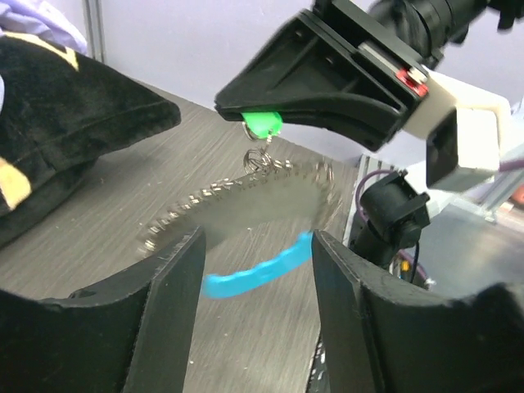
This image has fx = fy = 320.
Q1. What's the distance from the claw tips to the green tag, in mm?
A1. Roughly 96 millimeters.

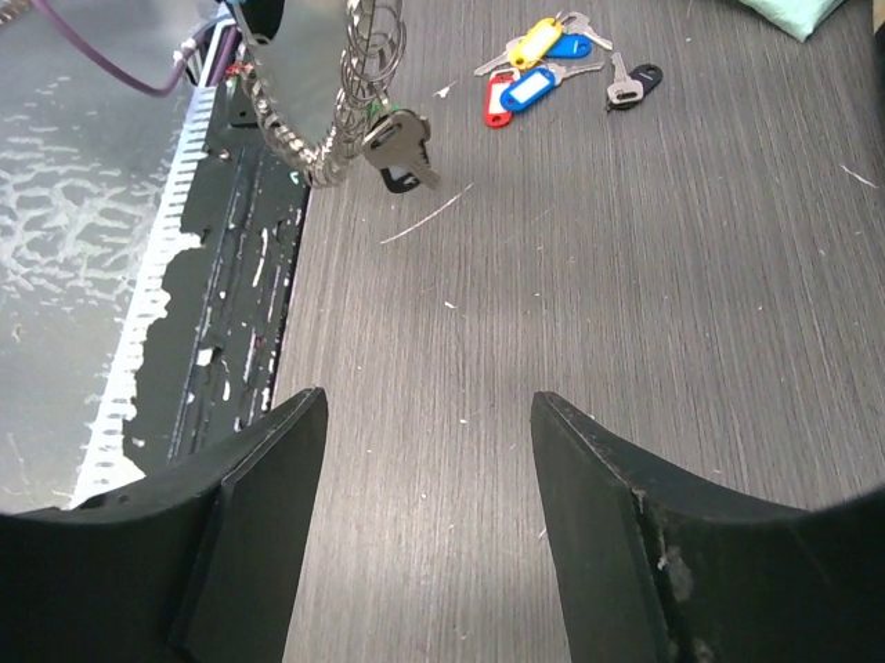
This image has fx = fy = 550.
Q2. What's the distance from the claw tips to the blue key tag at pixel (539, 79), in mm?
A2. Roughly 349 millimeters.

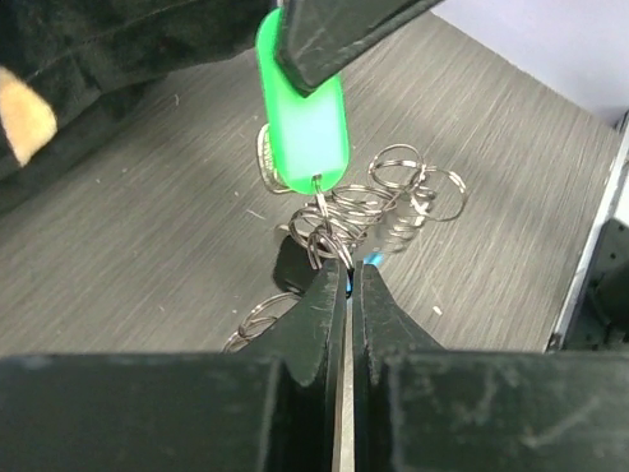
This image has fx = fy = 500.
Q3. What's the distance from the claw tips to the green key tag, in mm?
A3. Roughly 46 millimeters.

